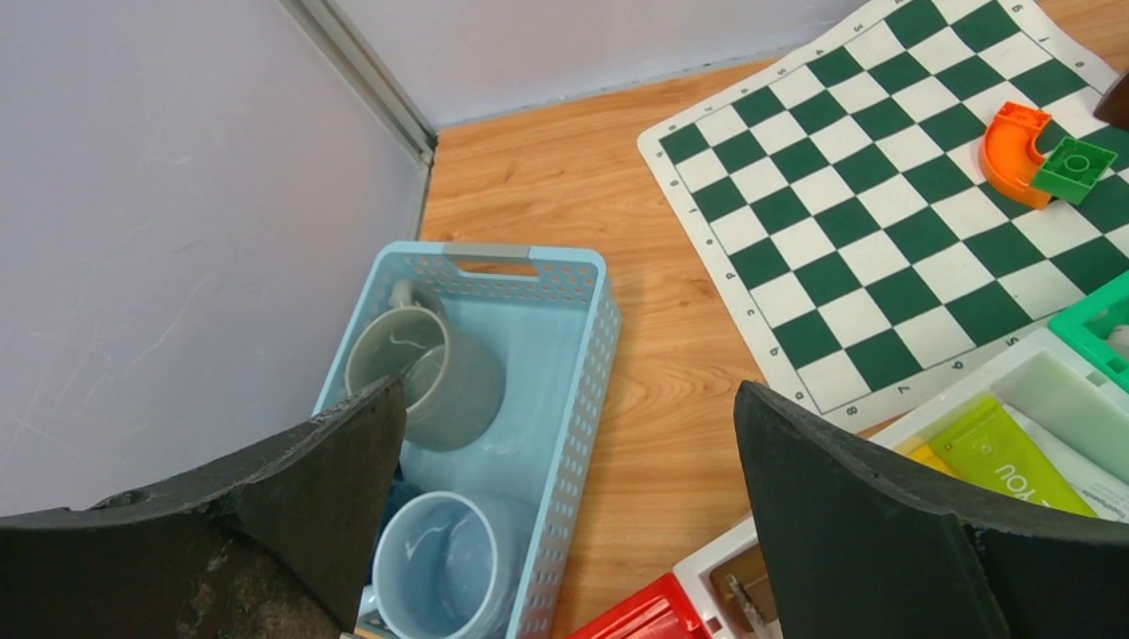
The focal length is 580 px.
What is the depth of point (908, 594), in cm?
7.3
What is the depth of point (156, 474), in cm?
37.5
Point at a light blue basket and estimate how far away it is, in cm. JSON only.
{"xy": [542, 316], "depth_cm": 50.2}
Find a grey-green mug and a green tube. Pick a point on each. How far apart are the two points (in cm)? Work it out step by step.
Grey-green mug: pixel (413, 346), depth ~ 46.8 cm
Green tube: pixel (981, 445), depth ~ 33.7 cm
Offset across the image ~ 37.6 cm
Depth offset = 46.8 - 33.7 = 13.1 cm
Total distance = sqrt(offset across the image**2 + depth offset**2) = sqrt(37.6**2 + 13.1**2) = 39.8 cm
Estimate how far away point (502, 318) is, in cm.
51.5
